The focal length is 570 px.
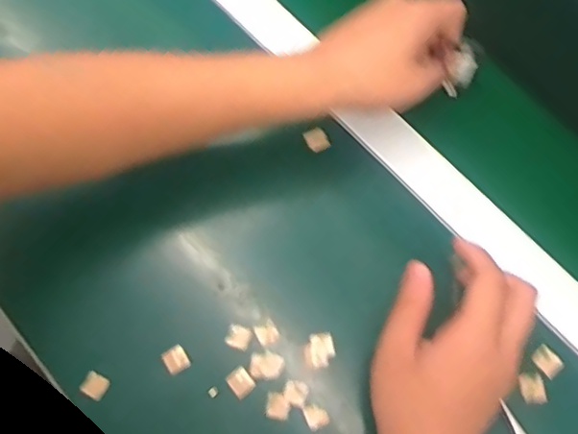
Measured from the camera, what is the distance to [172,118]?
37.7 cm

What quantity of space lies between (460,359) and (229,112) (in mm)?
217

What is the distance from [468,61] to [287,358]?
0.892 feet

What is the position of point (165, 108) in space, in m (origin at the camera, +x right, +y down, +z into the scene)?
(-0.080, -0.070, 0.372)

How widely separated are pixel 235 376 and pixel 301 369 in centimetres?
4.8

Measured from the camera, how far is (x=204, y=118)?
0.39m

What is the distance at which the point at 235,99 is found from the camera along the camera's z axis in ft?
1.28

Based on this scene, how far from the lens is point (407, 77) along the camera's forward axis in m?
0.41

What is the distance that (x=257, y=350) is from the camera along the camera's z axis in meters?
0.42

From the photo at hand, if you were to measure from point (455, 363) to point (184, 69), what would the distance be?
0.819ft

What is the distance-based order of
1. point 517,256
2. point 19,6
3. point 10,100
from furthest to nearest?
point 19,6 > point 517,256 > point 10,100

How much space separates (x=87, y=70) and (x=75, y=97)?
0.02 m

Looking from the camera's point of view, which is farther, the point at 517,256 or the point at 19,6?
the point at 19,6

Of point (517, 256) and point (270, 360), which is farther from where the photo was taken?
point (517, 256)

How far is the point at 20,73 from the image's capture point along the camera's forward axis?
0.34m

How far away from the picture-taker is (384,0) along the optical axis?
411mm

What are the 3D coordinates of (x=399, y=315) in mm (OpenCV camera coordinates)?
(70, 62, 361)

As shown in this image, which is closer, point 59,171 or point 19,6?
point 59,171

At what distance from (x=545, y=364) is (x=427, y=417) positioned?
13.0 centimetres

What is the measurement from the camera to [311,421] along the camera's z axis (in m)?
0.41

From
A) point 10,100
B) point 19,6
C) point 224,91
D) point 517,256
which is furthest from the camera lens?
point 19,6

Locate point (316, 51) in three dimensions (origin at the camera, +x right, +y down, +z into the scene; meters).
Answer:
(0.020, -0.118, 0.411)

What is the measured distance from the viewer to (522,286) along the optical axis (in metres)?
0.36
